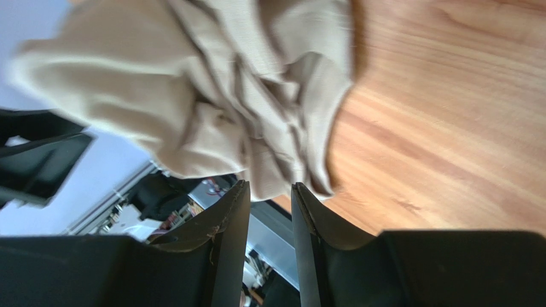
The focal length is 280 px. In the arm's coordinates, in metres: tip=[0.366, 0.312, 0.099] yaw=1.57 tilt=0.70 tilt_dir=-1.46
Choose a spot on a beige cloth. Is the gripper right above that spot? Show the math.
Beige cloth: pixel (211, 78)
Going straight down, the gripper lands at: (351, 96)
Gap right in the picture ≈ -0.121 m
Gap up in the picture ≈ -0.030 m, ignoring height (the point only appears above the landing spot because of the viewpoint)
Picture right, in the arm's axes = (cos(yaw), sin(yaw)) = (cos(1.57), sin(1.57)) = (0.001, 1.000)
Picture up, in the arm's axes = (-sin(yaw), cos(yaw)) = (-1.000, 0.001)
Move = gap right × picture right + gap up × picture up = -0.121 × (0.001, 1.000) + (-0.030) × (-1.000, 0.001) = (0.030, -0.121) m
New position = tip + move = (0.366, 0.312) + (0.030, -0.121) = (0.396, 0.191) m
Distance to move = √(0.030² + (-0.121)²) = 0.125 m
Lined up (within 0.02 m)? 0.125 ≥ 0.02, so no
